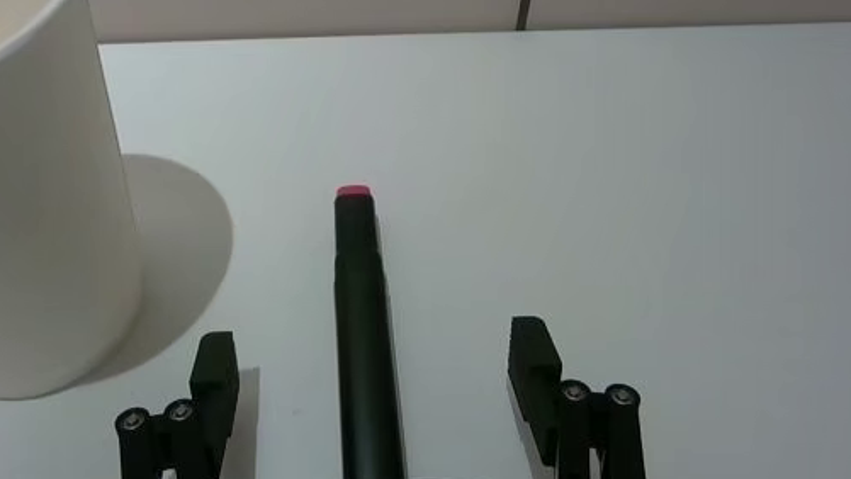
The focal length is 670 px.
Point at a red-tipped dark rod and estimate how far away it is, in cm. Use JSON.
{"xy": [357, 269], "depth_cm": 20.1}
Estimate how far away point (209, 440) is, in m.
0.140
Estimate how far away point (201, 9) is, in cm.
29.7
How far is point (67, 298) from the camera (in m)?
0.170
